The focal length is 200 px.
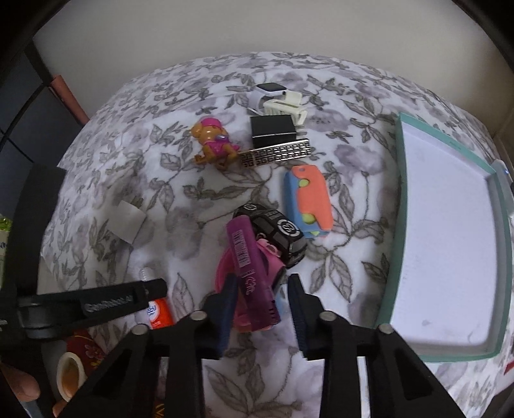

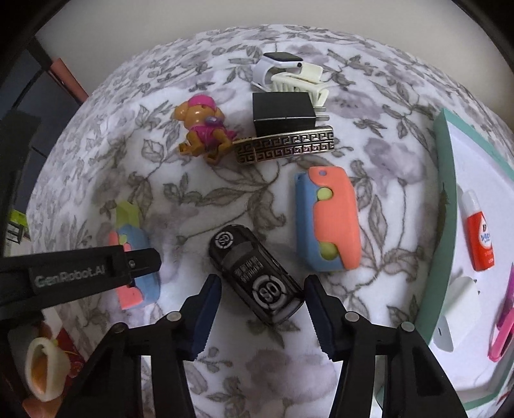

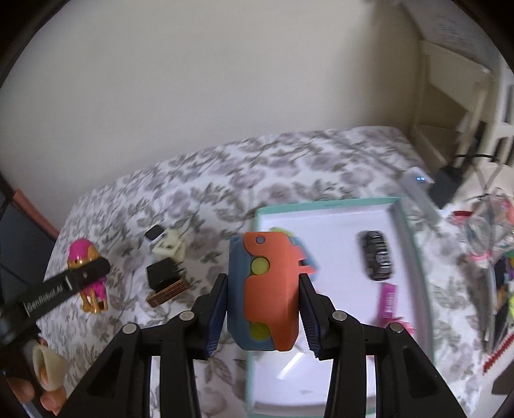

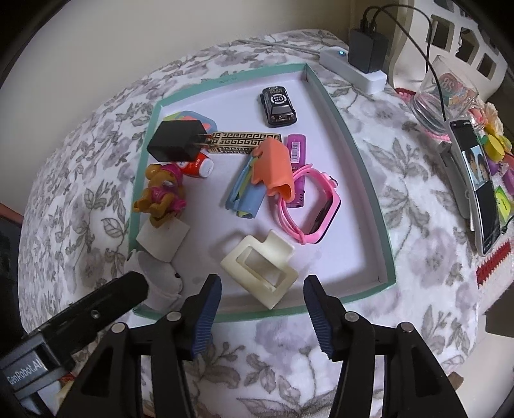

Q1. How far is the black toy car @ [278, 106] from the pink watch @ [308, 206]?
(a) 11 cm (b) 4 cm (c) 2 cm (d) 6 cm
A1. a

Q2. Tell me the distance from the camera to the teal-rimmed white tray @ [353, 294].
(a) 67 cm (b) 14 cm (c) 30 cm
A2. b

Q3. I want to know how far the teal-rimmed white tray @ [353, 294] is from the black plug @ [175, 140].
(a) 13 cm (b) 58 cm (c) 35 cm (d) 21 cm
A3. d

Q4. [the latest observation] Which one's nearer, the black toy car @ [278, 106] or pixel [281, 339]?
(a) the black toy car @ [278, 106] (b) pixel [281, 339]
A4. b

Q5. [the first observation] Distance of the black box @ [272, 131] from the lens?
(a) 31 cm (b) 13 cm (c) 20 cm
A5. c

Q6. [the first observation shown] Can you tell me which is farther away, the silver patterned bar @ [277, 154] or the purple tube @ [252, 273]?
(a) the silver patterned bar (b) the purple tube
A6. a

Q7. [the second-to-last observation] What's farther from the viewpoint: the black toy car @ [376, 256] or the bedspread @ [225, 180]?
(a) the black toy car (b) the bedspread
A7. b

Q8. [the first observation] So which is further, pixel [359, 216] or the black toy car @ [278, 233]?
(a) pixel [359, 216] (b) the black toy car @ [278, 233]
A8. a

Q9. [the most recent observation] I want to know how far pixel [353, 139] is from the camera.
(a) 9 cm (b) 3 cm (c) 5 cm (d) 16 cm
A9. d

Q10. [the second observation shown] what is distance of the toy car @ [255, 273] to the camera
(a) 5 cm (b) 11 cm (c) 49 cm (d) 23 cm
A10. b

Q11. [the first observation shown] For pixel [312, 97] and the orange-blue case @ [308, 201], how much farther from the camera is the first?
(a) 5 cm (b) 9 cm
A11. b

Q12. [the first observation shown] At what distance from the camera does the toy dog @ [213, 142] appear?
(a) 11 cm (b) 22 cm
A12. b

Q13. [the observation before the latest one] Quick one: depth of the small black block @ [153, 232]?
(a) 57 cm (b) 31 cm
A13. b

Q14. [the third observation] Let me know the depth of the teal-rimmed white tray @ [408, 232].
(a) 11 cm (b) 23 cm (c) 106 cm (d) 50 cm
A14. b

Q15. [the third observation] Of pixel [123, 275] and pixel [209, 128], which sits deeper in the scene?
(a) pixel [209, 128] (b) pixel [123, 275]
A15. a

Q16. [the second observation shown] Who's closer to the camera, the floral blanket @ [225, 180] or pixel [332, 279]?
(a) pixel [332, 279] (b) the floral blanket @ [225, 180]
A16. a

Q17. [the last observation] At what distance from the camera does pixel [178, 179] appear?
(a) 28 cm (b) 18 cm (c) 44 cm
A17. b

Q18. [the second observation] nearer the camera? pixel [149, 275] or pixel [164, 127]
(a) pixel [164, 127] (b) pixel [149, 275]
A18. b

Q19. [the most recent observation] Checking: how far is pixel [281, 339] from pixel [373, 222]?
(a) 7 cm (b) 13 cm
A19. b

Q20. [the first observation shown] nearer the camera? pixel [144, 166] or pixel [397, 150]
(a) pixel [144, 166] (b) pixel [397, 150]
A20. b

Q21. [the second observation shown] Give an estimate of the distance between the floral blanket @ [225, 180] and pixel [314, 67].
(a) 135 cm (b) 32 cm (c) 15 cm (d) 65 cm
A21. c

